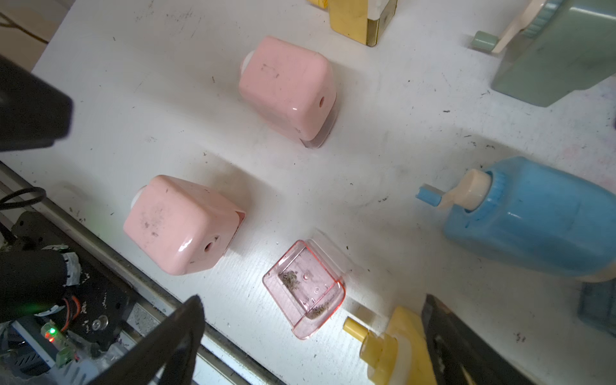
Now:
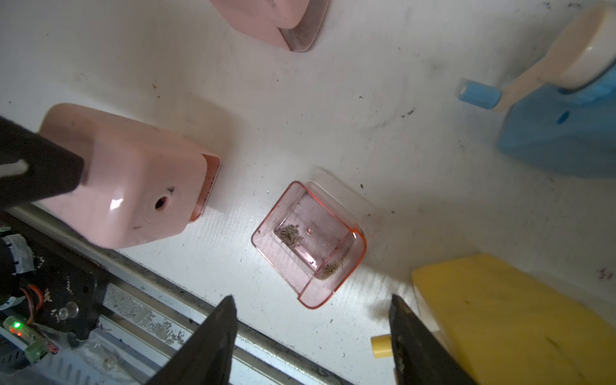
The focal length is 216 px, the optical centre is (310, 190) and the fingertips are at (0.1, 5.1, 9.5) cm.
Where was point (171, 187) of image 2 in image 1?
[216, 236]
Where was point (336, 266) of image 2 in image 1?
[323, 308]
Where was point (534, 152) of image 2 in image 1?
[462, 241]
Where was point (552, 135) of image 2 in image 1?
[464, 234]
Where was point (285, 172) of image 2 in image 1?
[292, 230]
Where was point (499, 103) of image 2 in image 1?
[440, 204]
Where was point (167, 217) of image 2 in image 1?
[209, 256]
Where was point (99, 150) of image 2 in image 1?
[181, 208]
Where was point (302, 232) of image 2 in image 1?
[299, 277]
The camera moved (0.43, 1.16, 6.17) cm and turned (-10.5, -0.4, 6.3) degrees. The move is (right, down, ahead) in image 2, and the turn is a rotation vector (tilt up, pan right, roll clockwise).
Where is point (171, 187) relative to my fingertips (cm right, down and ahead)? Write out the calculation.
In image 1: (216, 236)
Lens distortion: small
With the camera's turn undone = (216, 236) rotated by (10.5, 0.4, -6.3) degrees = (223, 205)
Parallax in x = 223 - 171 = 52 px
Pixels from centre = 223 - 310 = -87 px
Depth = (focal length × move right - pixels from centre × move ahead) / parallax = (216 × 0.43 - (-87) × 6.17) / 52 = (92.88 - (-536.79)) / 52 = 629.67 / 52 = 12.1 cm
Right of the camera = (x - centre x) × depth / focal length = (171 - 310) × 12.1 / 216 = -7.8 cm
Down from the camera = (y - centre y) × depth / focal length = (187 - 190) × 12.1 / 216 = -0.2 cm
Offset = (right, down, depth) - fingertips = (-7.8, -0.2, 12.1) - (0.1, 5.1, 9.5) = (-7.9, -5.3, 2.6) cm
Between the fingers? no
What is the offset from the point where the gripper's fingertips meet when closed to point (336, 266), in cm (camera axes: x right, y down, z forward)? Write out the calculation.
In image 1: (323, 308)
Lens distortion: small
With the camera's turn undone = (323, 308) rotated by (10.5, 0.4, -6.3) degrees = (333, 259)
Parallax in y = 259 - 266 = -7 px, too small to triangulate
Depth ≈ 16.0 cm
Right of the camera ≈ 1.9 cm
Down from the camera ≈ 5.3 cm
Offset = (right, down, depth) - fingertips = (1.9, 5.3, 16.0) - (0.1, 5.1, 9.5) = (1.8, 0.2, 6.5) cm
Between the fingers? no
